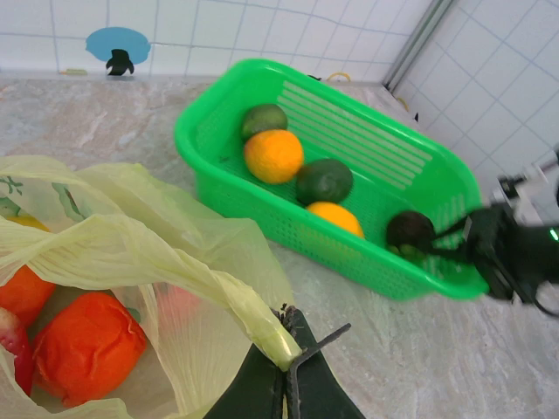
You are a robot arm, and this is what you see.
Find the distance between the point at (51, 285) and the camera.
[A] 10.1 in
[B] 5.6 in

[A]

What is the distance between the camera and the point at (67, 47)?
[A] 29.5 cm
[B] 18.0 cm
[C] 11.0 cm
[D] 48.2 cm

[D]

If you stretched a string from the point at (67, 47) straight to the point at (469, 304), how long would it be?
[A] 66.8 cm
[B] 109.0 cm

[A]

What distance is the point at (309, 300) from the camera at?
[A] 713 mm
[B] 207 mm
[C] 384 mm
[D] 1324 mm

[C]

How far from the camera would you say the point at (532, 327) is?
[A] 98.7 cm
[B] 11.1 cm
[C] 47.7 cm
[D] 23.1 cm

[C]

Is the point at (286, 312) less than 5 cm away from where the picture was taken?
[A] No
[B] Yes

[A]

